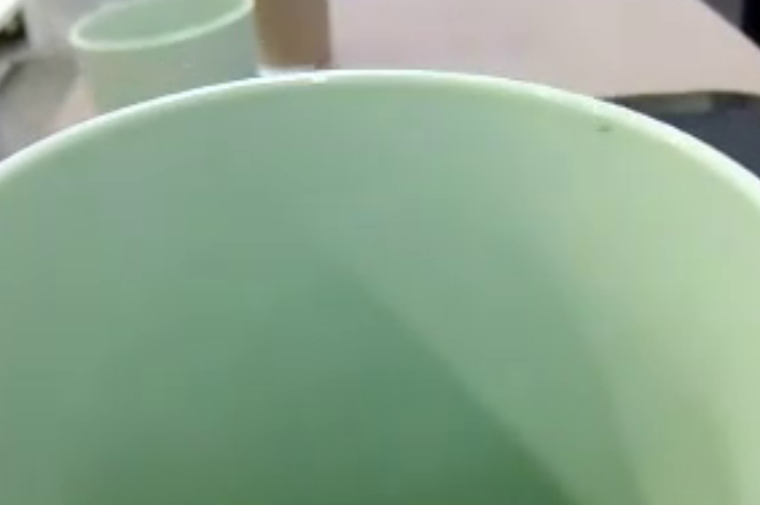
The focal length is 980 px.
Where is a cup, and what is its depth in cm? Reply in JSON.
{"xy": [181, 38], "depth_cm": 40.2}
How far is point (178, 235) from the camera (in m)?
0.117
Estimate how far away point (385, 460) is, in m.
0.138
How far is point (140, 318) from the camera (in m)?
0.118
